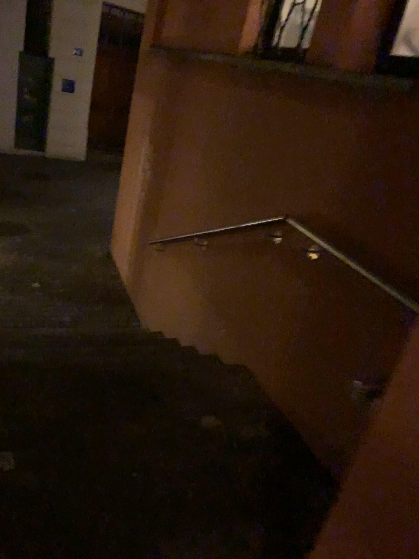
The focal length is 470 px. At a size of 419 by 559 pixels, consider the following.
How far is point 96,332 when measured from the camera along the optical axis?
142 inches

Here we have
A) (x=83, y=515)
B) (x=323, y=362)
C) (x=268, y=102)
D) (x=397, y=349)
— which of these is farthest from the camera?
(x=268, y=102)

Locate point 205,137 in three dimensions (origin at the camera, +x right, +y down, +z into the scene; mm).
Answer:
(-26, -961, 3291)

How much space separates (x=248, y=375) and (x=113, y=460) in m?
0.96

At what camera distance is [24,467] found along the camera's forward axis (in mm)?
1630

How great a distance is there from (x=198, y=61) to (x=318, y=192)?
1.90 m

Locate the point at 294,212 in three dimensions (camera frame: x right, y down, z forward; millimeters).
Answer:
(412, -296, 2234)

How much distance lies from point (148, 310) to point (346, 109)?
107 inches

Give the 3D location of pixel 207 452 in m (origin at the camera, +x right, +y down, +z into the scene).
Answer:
(-0.01, 0.72, 1.89)

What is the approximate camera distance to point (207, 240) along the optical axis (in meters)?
3.12

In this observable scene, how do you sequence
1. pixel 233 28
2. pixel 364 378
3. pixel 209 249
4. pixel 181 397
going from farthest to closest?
pixel 233 28, pixel 209 249, pixel 181 397, pixel 364 378

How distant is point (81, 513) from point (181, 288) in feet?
7.01

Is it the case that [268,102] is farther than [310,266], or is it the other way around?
[268,102]

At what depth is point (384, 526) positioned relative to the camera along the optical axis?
0.81 m

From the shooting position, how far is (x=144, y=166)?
4.64m

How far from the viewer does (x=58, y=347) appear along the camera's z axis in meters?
2.97

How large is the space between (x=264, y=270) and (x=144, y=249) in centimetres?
216

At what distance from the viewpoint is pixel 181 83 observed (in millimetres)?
3797

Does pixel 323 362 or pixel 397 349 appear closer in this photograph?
pixel 397 349

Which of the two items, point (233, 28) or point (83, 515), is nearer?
point (83, 515)

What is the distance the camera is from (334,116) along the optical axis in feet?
6.54

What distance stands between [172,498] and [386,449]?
1.04m

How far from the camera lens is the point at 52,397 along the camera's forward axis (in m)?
2.02
